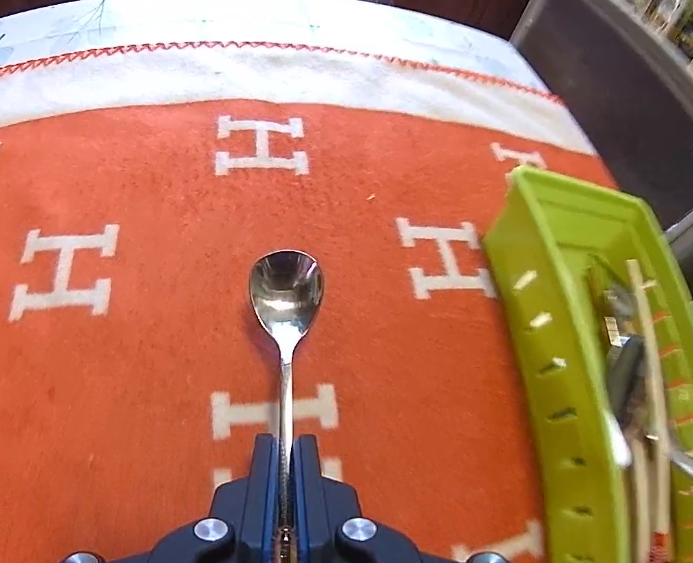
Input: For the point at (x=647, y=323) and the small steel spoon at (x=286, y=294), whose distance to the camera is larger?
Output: point at (x=647, y=323)
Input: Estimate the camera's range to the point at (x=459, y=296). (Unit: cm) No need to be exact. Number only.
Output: 19
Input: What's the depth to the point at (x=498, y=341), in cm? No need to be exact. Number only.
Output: 19
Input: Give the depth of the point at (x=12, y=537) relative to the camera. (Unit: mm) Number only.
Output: 93
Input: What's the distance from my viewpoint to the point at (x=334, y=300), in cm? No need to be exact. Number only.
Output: 17
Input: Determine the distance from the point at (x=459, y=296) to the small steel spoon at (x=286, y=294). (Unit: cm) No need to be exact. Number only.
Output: 8
